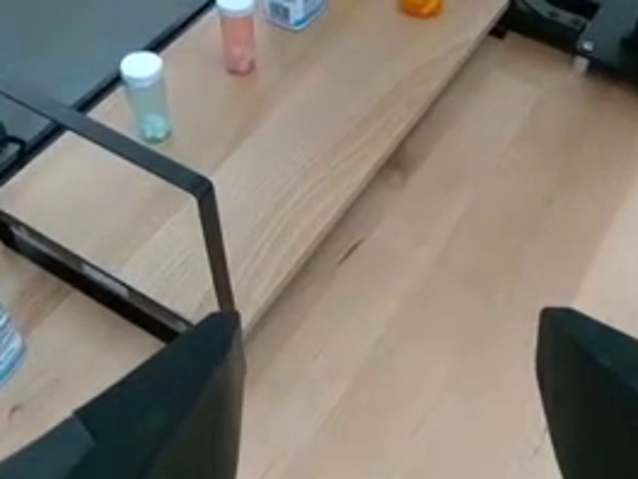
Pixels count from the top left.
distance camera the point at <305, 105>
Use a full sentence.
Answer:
From the lens, the point at <305, 105> is about 565 millimeters away.
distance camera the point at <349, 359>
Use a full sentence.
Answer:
From the lens, the point at <349, 359> is about 490 millimeters away.
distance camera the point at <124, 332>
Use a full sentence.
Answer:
From the lens, the point at <124, 332> is about 500 millimeters away.
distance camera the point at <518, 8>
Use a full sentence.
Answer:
From the lens, the point at <518, 8> is about 676 millimeters away.
